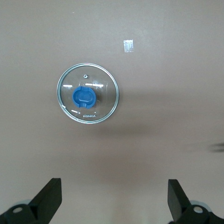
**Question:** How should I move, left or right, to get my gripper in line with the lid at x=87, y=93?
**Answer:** Looks like left.

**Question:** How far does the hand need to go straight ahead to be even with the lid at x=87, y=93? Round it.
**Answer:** Around 30cm to go.

